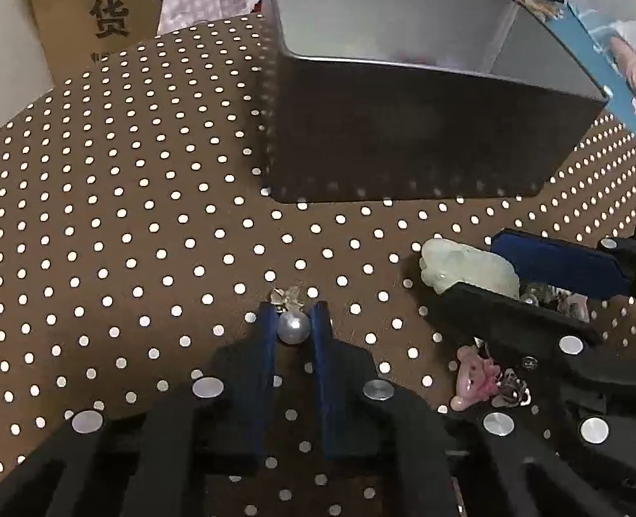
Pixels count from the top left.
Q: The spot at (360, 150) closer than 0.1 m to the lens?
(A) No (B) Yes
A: (A) No
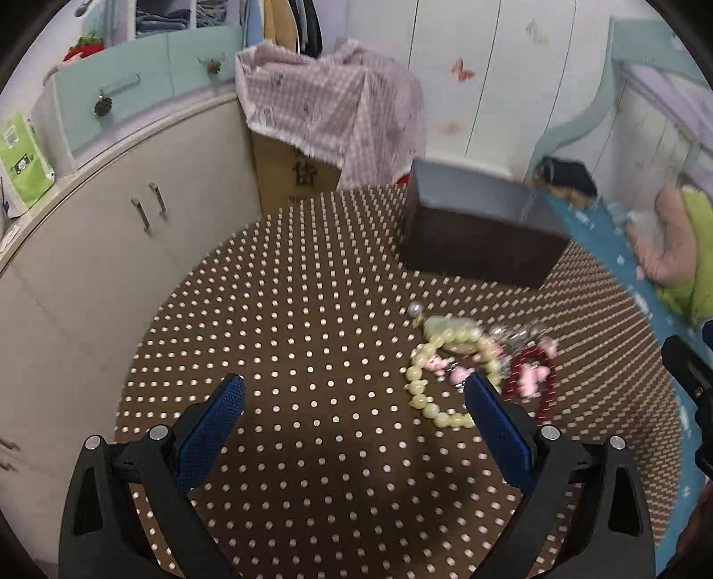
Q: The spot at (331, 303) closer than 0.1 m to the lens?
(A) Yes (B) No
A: (B) No
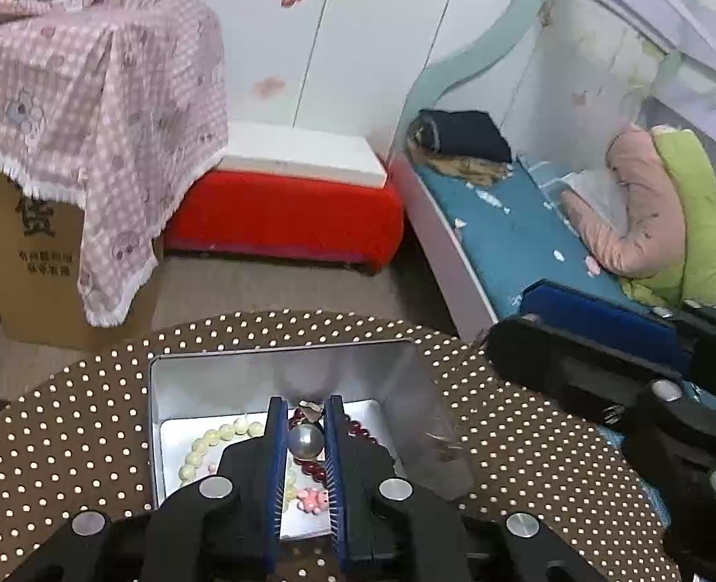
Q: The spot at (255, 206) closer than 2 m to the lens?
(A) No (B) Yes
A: (B) Yes
